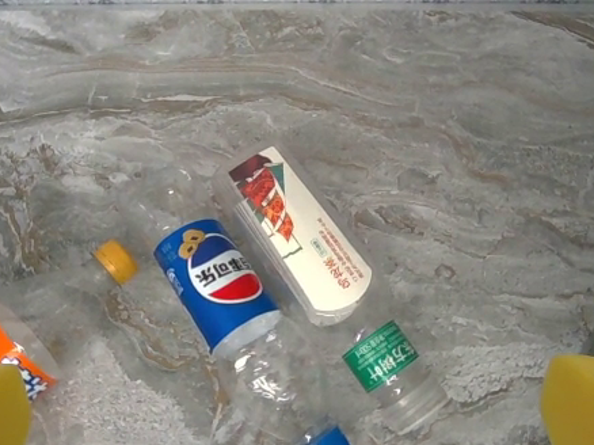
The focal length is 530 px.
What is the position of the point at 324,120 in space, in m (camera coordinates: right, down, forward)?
(0.024, -0.088, 0.452)

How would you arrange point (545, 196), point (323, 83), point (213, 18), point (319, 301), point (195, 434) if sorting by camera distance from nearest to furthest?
point (319, 301) < point (195, 434) < point (545, 196) < point (323, 83) < point (213, 18)

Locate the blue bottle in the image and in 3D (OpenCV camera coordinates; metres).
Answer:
(216,288), at (-0.050, 0.040, 0.329)

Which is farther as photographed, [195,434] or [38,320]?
[38,320]

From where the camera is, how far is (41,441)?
1.155ft

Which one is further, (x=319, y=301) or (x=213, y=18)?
(x=213, y=18)

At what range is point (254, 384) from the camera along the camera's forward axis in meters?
0.324

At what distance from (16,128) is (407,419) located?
39.2 cm

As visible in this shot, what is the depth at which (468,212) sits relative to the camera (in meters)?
0.416

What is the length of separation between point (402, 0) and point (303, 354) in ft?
1.223

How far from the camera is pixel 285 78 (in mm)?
471

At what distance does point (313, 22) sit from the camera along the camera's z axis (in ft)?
1.631

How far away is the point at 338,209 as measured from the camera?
0.418 m

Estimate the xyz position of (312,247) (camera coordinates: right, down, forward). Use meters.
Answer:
(0.010, 0.015, 0.335)

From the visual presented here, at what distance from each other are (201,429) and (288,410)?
0.221ft

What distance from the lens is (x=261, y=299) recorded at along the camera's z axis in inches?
13.21

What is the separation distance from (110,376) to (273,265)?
14.0 centimetres

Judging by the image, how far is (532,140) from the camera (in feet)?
1.448
